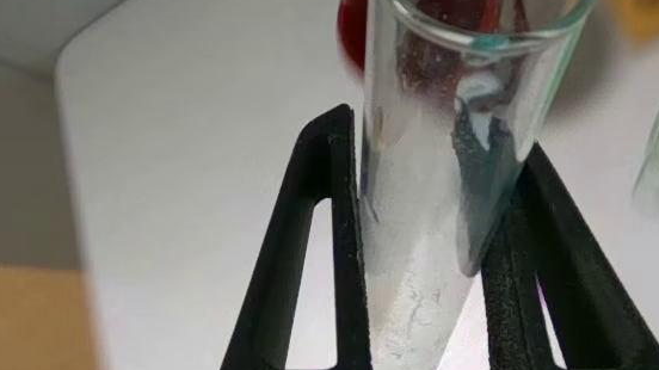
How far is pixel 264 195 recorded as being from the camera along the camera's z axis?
1.644 feet

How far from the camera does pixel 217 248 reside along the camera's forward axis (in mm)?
511

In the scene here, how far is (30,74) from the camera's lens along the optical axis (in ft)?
2.176

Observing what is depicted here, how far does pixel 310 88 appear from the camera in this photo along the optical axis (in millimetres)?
498

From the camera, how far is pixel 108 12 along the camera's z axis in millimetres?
611

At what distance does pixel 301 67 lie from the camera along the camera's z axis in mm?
504

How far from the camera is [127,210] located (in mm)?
560

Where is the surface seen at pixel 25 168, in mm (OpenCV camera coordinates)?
(-319, -18, 818)

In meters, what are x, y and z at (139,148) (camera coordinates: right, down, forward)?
(-0.138, -0.027, 0.566)

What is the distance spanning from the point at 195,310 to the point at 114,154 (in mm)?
144

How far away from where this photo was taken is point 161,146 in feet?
1.821

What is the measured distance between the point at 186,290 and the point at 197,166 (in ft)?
0.278

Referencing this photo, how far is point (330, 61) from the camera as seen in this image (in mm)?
494

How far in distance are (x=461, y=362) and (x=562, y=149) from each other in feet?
0.413

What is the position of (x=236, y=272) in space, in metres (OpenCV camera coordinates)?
(-0.059, 0.056, 0.500)
